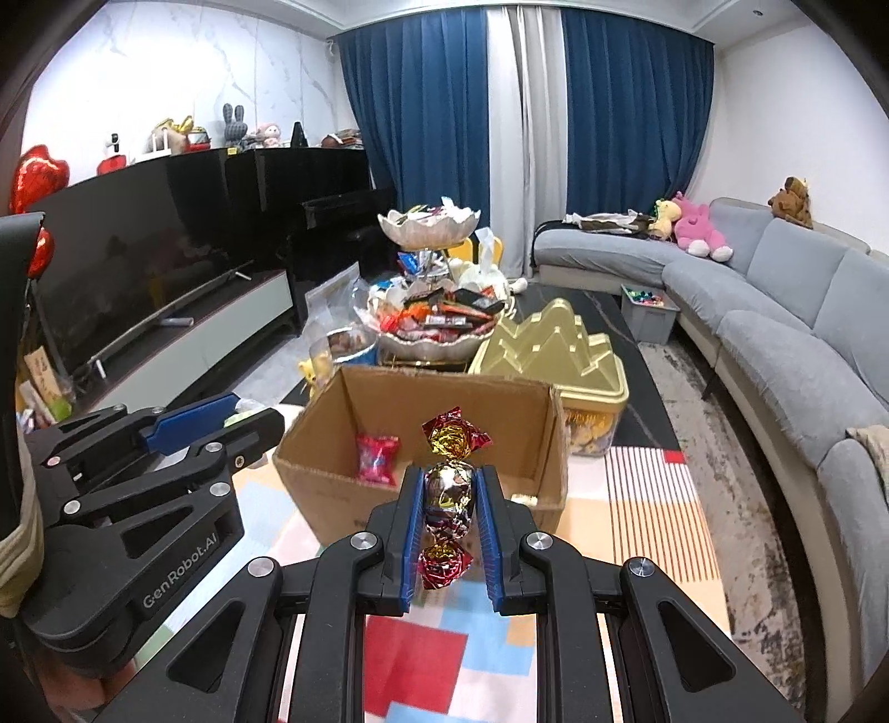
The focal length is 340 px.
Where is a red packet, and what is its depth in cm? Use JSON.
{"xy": [378, 457], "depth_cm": 38.5}
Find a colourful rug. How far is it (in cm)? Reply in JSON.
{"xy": [423, 657], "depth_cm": 23.3}
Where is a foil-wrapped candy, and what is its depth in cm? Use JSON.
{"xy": [449, 493], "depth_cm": 10.7}
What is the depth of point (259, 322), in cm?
145.0
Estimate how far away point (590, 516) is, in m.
0.35
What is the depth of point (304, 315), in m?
1.90
